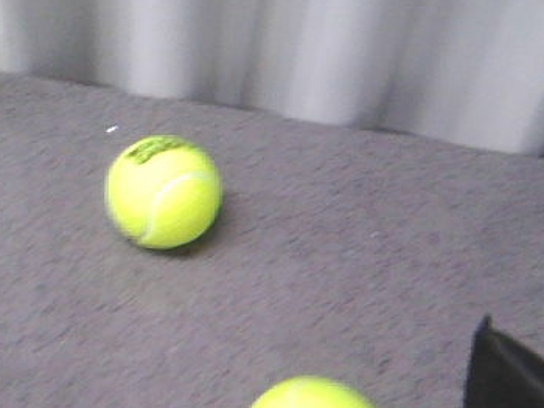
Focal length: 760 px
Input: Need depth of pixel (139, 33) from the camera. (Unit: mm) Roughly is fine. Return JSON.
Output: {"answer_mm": 573}
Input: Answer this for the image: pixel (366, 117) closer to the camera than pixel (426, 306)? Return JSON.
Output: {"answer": false}
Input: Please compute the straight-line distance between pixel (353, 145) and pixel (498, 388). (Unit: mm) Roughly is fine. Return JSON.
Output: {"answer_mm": 480}
